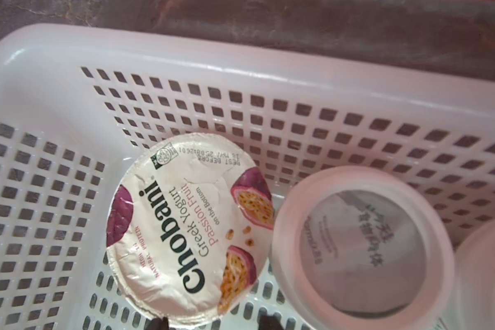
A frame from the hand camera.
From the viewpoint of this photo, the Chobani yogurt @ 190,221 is 155 millimeters away.
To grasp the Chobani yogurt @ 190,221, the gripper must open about 92 millimeters.
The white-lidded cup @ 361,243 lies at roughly 123 millimeters from the camera.
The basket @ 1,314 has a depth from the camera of 171 millimeters.
